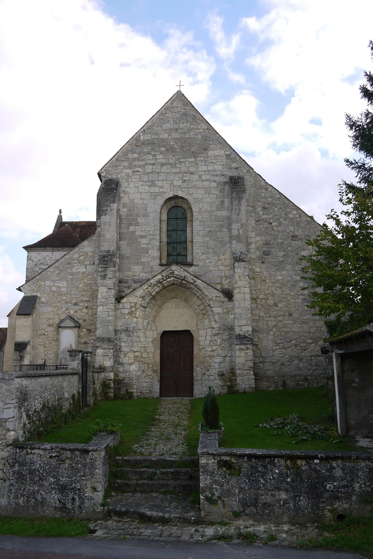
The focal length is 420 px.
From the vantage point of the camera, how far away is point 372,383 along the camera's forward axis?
8.08 m

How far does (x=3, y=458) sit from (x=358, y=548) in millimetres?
5380

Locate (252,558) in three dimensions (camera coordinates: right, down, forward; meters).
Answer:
(0.81, 3.40, 5.11)

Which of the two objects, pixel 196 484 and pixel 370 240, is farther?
pixel 370 240

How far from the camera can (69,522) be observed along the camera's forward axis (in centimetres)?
630

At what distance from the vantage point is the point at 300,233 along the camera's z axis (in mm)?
16406

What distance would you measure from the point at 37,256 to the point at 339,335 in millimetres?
16383

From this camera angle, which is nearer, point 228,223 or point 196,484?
point 196,484

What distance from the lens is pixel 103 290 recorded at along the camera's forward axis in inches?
588

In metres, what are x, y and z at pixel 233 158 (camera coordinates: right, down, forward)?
(1.86, -4.81, 16.67)

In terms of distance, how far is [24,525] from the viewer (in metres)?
6.27

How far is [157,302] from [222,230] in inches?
145

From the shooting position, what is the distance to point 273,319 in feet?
51.6

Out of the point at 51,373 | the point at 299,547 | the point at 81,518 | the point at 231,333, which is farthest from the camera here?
the point at 231,333

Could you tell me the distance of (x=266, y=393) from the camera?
44.7 ft

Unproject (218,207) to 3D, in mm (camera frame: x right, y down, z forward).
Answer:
(1254, -2780, 16266)

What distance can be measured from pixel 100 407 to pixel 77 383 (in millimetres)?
1627

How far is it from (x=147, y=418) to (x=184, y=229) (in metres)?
7.93

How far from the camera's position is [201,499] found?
6.17 metres

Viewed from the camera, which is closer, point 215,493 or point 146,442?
point 215,493

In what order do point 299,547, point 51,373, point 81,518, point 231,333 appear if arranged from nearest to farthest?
point 299,547, point 81,518, point 51,373, point 231,333

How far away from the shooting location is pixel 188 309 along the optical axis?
15812 millimetres

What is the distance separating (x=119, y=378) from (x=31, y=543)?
8856 millimetres
